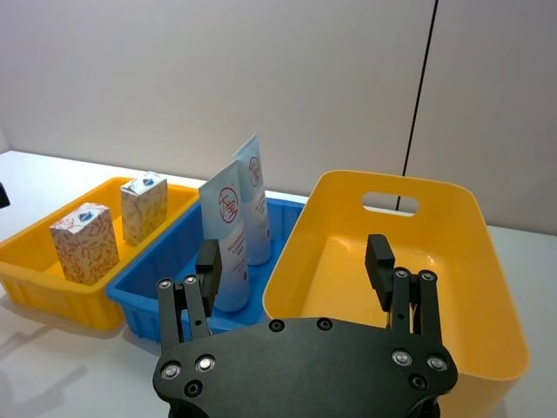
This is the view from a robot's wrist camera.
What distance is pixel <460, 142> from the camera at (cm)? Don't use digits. forty-nine centimetres
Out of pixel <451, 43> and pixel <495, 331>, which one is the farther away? pixel <451, 43>
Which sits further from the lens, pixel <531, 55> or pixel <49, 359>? pixel <531, 55>
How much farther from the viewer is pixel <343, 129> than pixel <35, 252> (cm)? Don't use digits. ten centimetres
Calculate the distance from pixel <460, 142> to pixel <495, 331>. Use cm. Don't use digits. thirty-one centimetres
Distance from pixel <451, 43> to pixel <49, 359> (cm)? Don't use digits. fifty-nine centimetres
